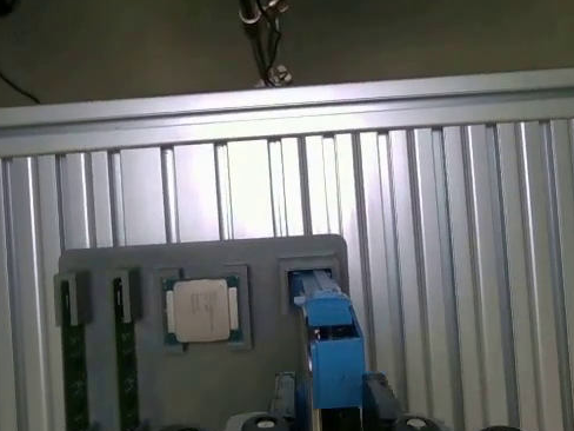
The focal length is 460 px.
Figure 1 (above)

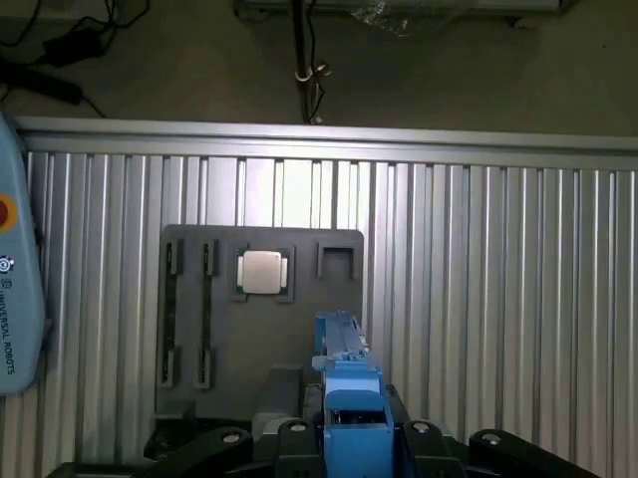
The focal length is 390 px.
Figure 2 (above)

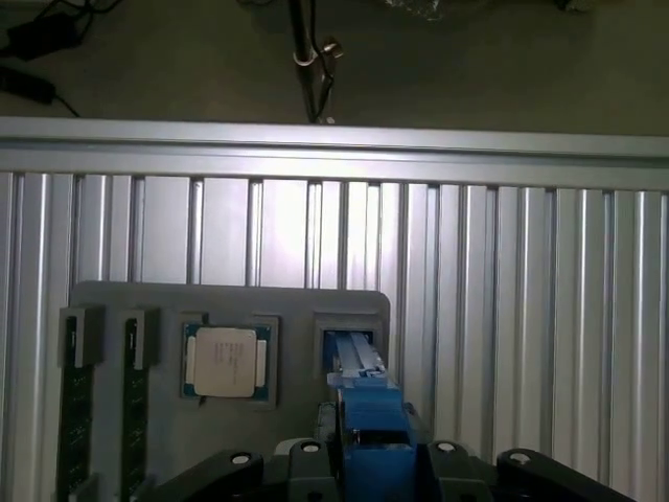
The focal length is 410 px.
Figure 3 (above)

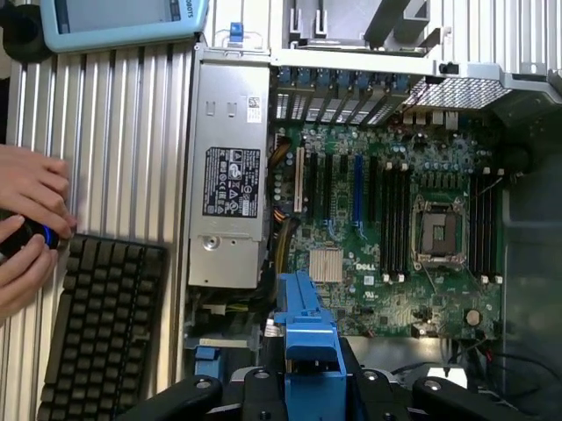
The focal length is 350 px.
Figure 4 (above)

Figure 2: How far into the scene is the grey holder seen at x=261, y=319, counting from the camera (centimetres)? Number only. 39.6
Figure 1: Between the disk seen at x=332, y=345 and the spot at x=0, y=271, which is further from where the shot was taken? spot at x=0, y=271
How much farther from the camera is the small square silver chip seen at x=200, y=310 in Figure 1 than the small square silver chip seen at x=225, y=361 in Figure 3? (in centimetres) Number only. 6.3
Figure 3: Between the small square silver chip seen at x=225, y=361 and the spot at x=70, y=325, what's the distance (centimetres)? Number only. 9.3
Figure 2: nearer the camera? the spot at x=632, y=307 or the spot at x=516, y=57 spot at x=632, y=307
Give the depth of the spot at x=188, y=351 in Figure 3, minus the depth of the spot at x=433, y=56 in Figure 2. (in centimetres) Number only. -99.8
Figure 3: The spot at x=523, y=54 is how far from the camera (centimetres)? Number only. 111.1
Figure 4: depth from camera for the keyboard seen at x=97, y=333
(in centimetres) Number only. 44.2
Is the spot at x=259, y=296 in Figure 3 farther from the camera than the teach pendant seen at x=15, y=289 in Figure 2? No
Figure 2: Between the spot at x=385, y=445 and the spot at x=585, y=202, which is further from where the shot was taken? spot at x=585, y=202
